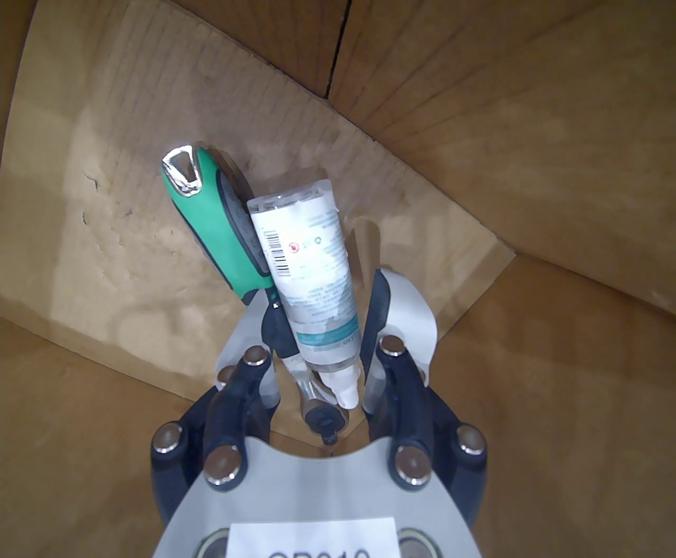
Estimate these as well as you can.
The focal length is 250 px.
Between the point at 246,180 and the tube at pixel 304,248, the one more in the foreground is the tube at pixel 304,248.
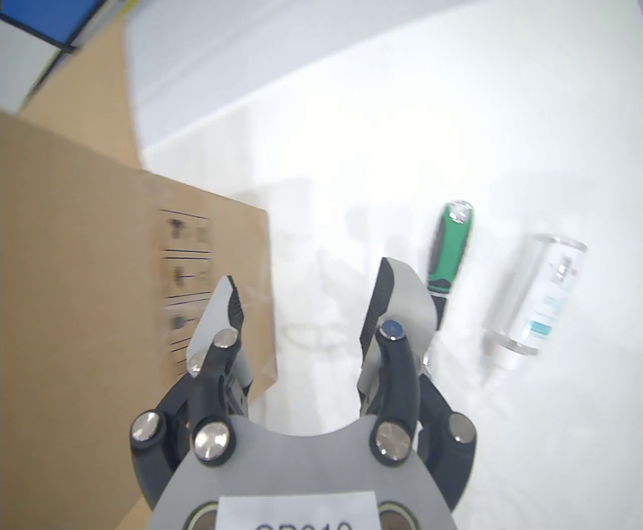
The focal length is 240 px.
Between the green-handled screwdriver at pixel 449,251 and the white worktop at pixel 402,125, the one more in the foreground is the green-handled screwdriver.
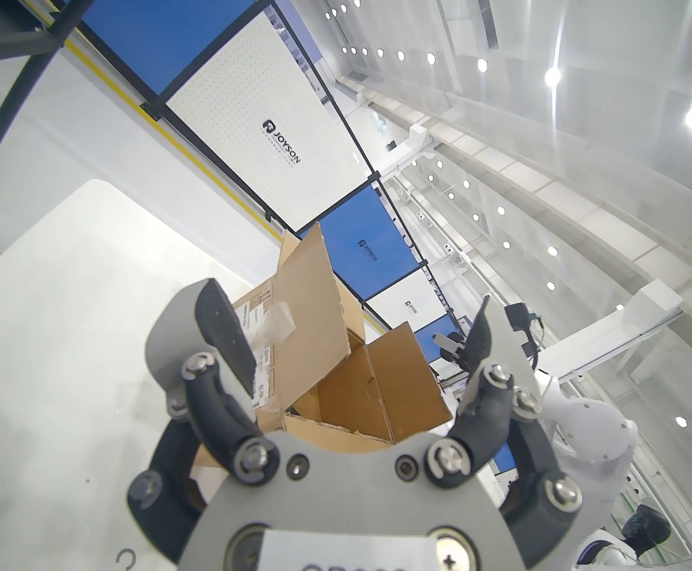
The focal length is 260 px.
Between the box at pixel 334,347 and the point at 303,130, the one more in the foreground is the box at pixel 334,347.
